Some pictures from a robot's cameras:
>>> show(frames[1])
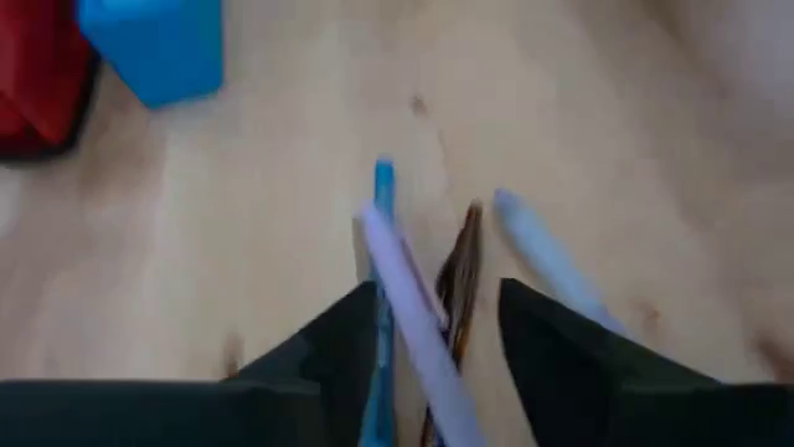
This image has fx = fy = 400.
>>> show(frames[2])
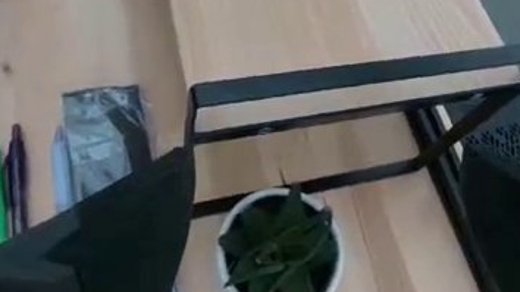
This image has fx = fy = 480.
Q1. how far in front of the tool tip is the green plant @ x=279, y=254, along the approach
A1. 11.8 centimeters in the pointing direction.

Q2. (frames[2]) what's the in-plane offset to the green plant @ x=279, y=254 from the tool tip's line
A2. 1.2 centimeters to the left and 12.7 centimeters down, roughly.

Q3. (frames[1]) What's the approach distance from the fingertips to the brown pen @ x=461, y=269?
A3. The brown pen @ x=461, y=269 is 4.3 centimeters ahead.

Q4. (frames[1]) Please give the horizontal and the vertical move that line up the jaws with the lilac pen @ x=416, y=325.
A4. Approximately 0.5 centimeters to the left and 2.3 centimeters down.

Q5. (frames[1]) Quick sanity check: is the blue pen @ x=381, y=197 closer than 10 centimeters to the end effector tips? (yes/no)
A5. Yes.

